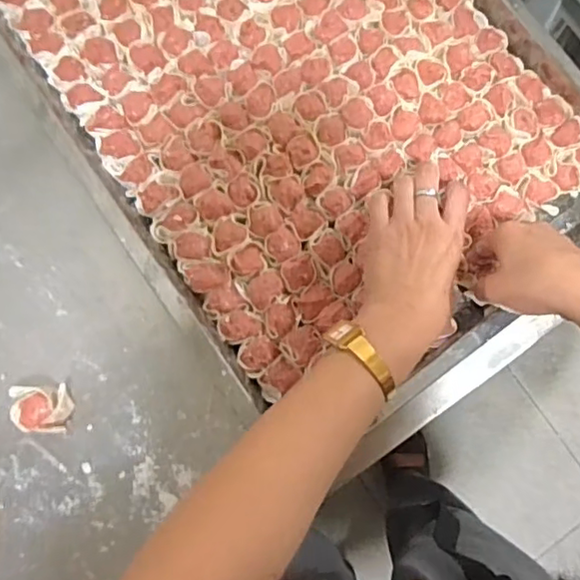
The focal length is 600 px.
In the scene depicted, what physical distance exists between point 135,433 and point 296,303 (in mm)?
165

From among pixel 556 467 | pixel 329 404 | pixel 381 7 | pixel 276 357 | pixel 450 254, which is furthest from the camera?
pixel 556 467

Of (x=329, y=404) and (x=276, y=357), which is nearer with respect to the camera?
(x=329, y=404)

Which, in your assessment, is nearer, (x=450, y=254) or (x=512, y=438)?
(x=450, y=254)

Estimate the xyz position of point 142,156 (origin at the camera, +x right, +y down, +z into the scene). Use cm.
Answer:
(-11.6, -10.9, 50.4)

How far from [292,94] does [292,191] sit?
86mm

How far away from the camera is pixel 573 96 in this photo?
1.607 feet

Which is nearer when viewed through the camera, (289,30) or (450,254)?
(450,254)

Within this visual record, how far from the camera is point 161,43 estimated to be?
1.712 feet

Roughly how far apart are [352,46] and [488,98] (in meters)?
0.126

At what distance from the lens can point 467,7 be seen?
51.1 centimetres

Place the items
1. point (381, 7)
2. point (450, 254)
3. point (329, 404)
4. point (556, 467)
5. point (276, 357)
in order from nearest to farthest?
point (329, 404)
point (450, 254)
point (276, 357)
point (381, 7)
point (556, 467)

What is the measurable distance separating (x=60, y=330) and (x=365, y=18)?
37.0 cm

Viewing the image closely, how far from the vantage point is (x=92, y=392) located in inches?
19.96

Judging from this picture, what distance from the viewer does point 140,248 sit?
474 mm

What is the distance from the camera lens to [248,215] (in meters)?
0.493

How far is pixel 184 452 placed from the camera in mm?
495

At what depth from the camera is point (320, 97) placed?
0.504m

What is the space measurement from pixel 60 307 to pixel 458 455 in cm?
97.1

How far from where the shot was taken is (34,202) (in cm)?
53.4

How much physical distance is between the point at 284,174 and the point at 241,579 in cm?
31.3

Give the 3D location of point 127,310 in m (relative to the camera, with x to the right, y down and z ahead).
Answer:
(-0.130, 0.016, 0.516)

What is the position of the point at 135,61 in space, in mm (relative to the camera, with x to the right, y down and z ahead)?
(-126, -192, 518)
